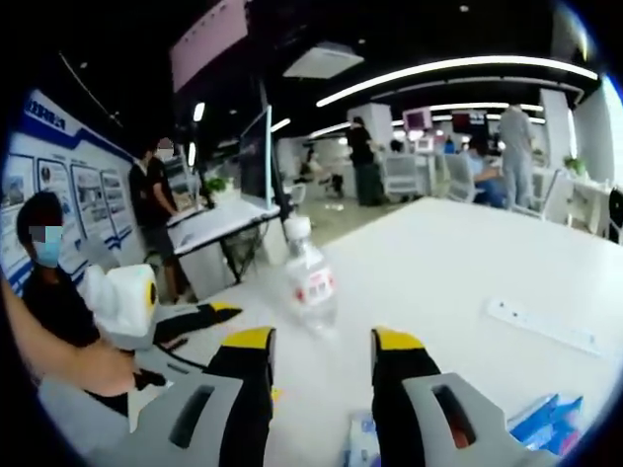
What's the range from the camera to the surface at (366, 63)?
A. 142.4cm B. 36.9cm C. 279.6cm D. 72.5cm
C.

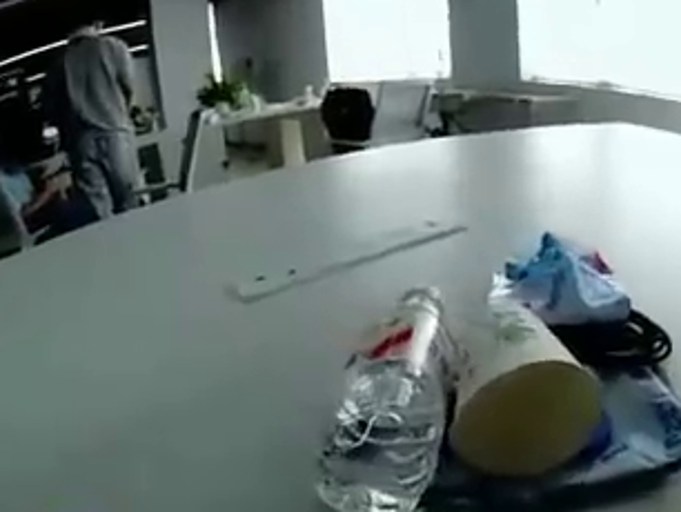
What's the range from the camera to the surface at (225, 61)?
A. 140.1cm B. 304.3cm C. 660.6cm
C.

